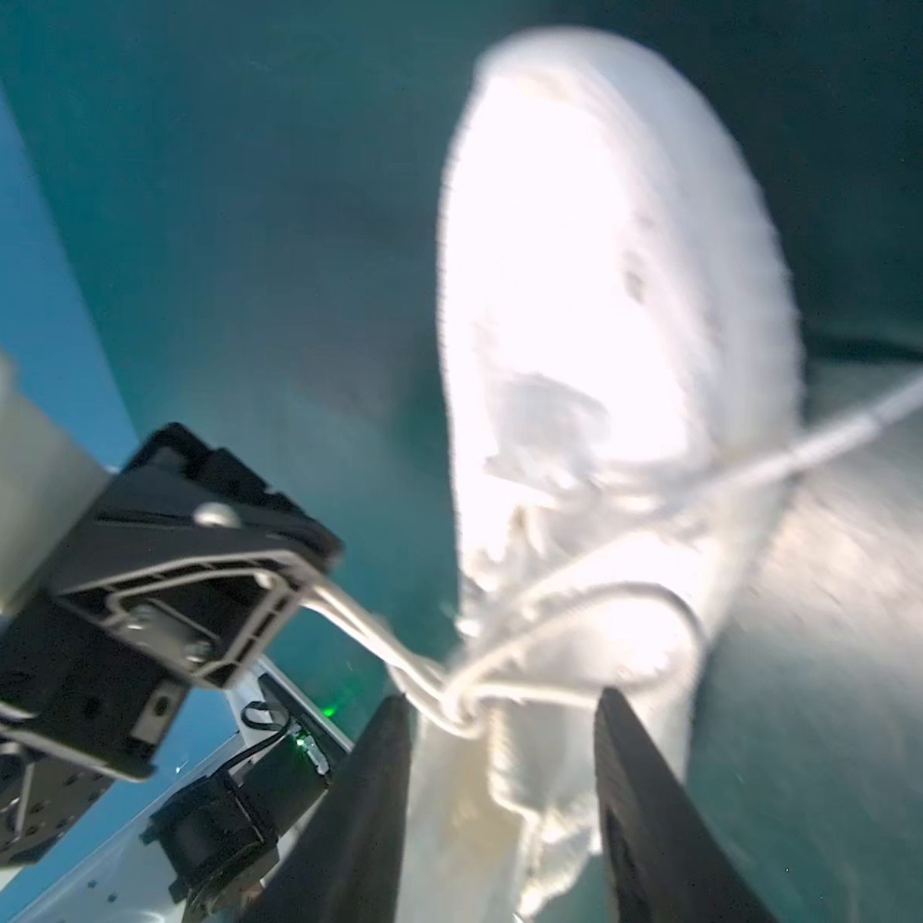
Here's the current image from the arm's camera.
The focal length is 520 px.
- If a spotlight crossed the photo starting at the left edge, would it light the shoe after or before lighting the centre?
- after
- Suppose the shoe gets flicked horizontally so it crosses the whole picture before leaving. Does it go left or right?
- left
